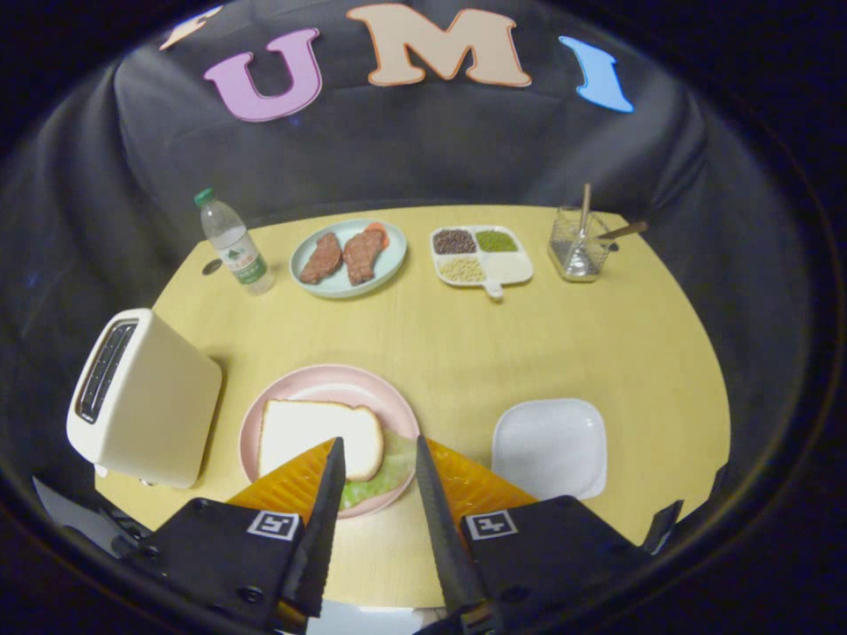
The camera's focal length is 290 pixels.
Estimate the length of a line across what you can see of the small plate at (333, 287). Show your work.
True size: about 21.7 cm
Edge pixels: (291, 273), (406, 244)
Size in the image = sqrt((406 - 291)^2 + (273 - 244)^2) = 119 px
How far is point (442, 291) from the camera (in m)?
0.443
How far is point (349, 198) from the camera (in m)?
0.710
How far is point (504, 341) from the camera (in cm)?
36.8
